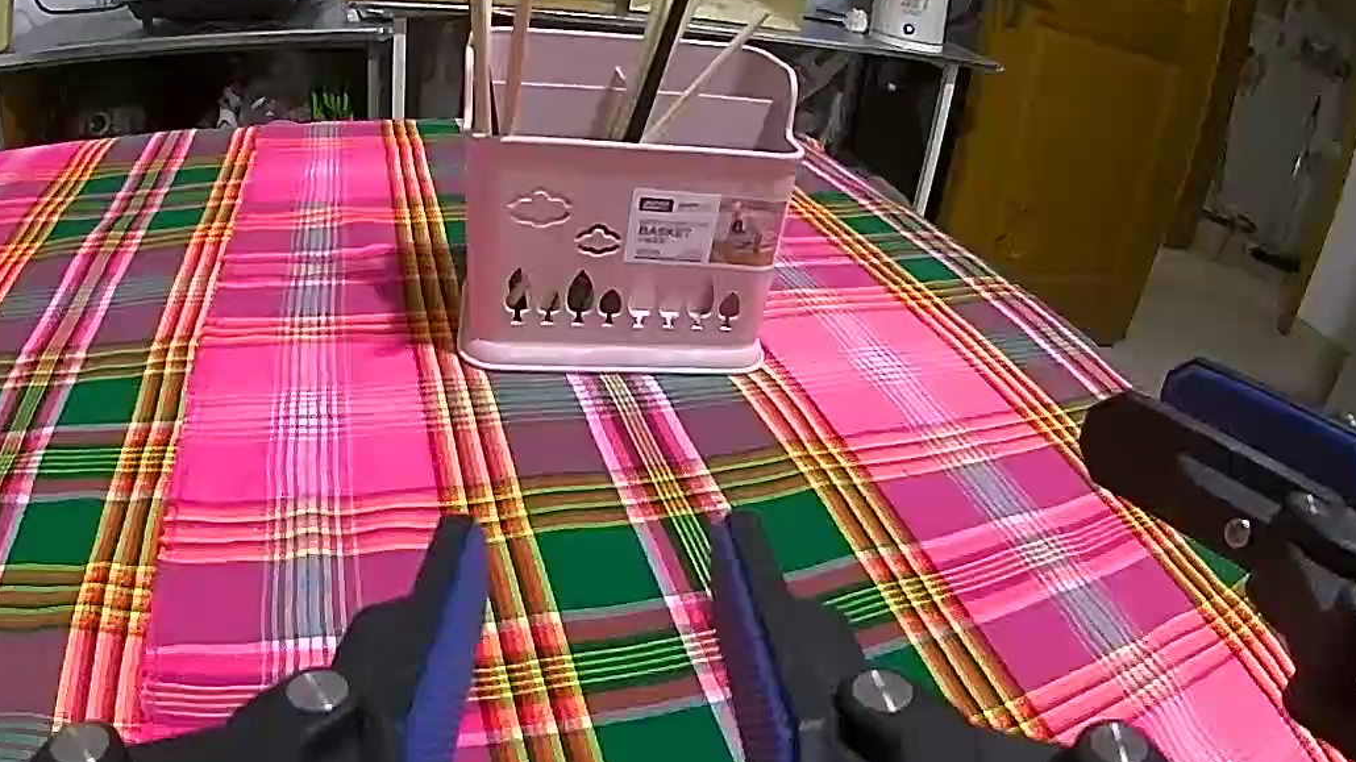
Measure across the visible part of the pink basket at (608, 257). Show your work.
Actual size ≈ 13.8 cm
Edges: (467, 196), (786, 209)
Size in pixels = √((786 − 467)² + (209 − 196)²) = 319 px
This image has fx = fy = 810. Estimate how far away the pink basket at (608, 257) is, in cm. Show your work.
Depth = focal length × actual size / size in pixels = 810 × 13.8 / 319 = 35.0 cm
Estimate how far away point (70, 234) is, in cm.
44.9
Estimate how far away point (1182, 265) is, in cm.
266.9
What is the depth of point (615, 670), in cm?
23.3
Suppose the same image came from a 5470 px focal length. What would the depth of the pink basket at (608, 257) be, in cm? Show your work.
Depth = focal length × actual size / size in pixels = 5470 × 13.8 / 319 = 236.6 cm
